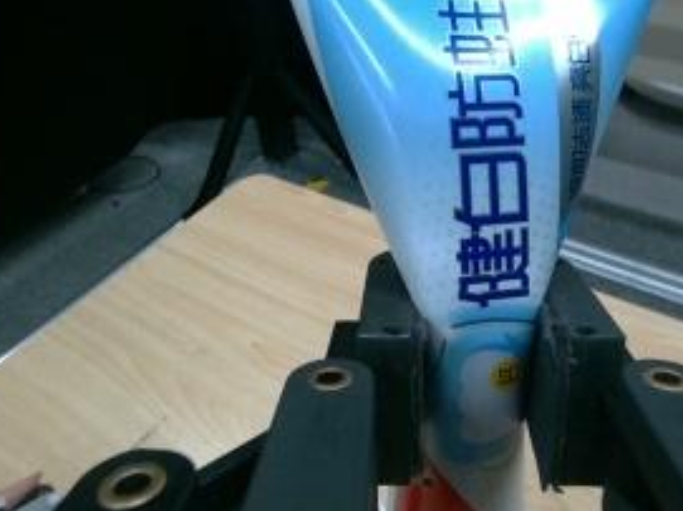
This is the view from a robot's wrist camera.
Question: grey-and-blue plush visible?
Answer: no

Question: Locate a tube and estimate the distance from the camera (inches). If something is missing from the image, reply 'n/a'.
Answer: column 490, row 144, 2.9 in

